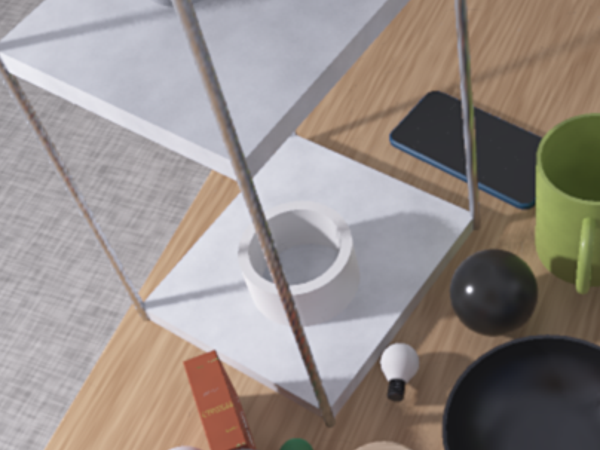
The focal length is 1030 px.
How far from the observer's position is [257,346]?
84.0cm

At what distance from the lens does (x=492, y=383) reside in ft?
2.55

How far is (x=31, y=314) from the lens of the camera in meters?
1.70

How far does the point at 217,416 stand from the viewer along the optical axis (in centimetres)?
74.1

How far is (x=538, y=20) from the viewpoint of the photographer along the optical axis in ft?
3.40

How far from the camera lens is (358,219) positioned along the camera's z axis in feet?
2.96

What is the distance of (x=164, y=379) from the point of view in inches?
33.79

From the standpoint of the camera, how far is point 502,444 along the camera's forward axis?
76.2 cm

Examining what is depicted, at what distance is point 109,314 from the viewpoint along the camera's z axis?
5.472ft
